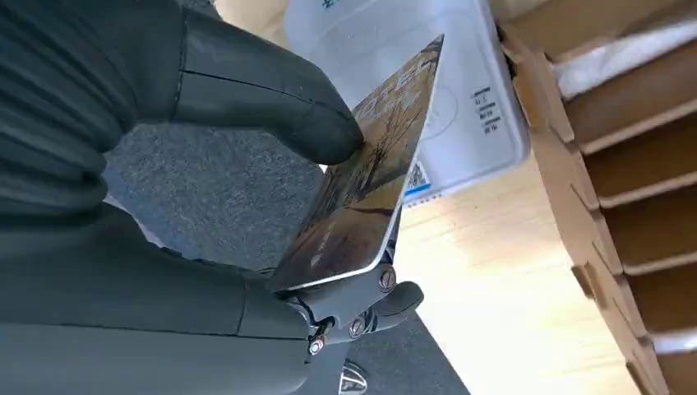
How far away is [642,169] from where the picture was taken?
123 mm

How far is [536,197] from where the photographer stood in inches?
8.51

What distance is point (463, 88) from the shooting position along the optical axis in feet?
0.573

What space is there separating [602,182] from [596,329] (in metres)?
0.213

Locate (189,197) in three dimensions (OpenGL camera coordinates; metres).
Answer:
(-0.540, 0.007, -1.198)

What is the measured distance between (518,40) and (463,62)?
0.109 feet

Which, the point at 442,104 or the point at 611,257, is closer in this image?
the point at 611,257

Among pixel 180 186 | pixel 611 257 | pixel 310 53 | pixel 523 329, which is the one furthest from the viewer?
pixel 180 186

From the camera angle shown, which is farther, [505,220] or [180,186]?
[180,186]

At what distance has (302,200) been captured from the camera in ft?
3.838

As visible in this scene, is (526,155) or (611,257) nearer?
(611,257)

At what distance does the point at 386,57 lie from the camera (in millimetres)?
173

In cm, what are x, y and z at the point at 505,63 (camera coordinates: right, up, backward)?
(7.4, 6.4, -16.7)

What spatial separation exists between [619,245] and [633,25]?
0.075 meters

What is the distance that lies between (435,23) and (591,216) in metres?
0.105

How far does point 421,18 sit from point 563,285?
21.2cm

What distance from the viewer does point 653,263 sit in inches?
4.70

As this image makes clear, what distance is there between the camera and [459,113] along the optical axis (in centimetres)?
18.1

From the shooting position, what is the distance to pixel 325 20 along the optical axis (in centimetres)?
16.7

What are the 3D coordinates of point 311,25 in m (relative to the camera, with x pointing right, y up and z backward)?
(-0.018, 0.083, -0.169)

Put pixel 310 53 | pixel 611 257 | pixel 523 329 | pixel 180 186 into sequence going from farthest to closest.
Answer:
pixel 180 186
pixel 523 329
pixel 310 53
pixel 611 257

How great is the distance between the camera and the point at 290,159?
3.563ft

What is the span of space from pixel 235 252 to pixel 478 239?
1.212 metres
